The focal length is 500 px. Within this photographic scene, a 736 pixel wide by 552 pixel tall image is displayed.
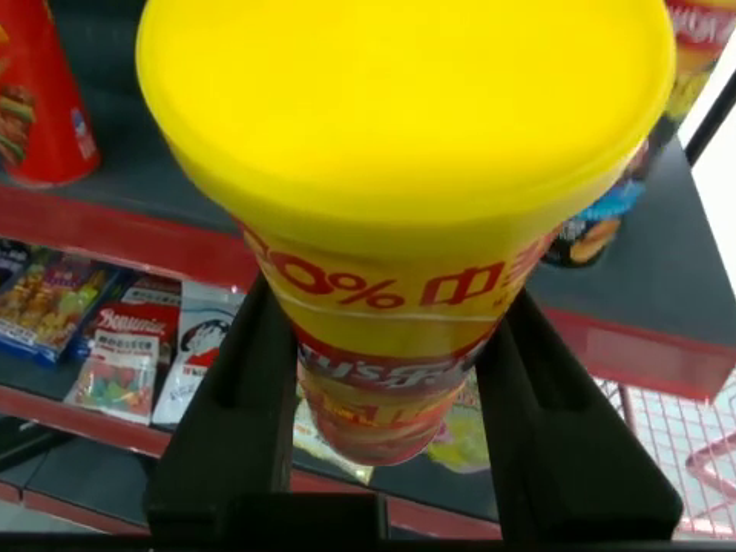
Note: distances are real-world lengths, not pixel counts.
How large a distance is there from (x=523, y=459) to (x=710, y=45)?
236 millimetres

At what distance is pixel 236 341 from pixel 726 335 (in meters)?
0.336

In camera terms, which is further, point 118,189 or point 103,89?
point 103,89

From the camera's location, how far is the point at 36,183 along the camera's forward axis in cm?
35.3

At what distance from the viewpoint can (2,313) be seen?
0.730 meters

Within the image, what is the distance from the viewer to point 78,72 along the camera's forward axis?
49.2cm

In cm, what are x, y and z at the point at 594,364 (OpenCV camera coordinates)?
(14.6, 5.7, 33.9)

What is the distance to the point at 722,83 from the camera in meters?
0.664

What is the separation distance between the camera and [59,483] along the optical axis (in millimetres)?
985

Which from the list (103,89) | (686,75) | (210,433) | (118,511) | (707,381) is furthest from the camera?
(118,511)

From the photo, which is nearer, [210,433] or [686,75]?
[210,433]

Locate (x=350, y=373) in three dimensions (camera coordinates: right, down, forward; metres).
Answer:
(-0.003, 0.018, 0.093)

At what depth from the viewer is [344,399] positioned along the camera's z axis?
0.108m

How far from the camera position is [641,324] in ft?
1.060

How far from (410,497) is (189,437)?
0.625 meters

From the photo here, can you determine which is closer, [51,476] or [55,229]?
[55,229]

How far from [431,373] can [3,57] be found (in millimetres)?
332

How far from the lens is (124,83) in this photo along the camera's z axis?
48.0 cm

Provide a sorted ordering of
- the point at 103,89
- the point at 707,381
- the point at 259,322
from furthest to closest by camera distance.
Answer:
1. the point at 103,89
2. the point at 707,381
3. the point at 259,322

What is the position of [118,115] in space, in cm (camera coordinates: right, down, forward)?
(-22.1, -14.2, 43.8)

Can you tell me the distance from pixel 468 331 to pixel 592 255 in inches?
11.18

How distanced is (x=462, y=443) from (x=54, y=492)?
84.0cm

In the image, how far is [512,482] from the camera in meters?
0.089
